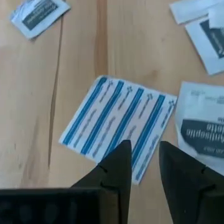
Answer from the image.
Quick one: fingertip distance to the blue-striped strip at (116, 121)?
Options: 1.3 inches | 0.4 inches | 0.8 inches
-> 1.3 inches
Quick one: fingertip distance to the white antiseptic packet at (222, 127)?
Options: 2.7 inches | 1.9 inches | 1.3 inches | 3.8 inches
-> 1.9 inches
